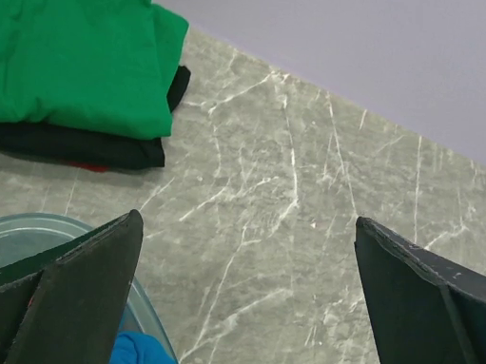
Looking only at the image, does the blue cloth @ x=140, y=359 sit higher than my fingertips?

no

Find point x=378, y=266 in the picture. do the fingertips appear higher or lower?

higher

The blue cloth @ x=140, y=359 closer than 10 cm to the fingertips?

no

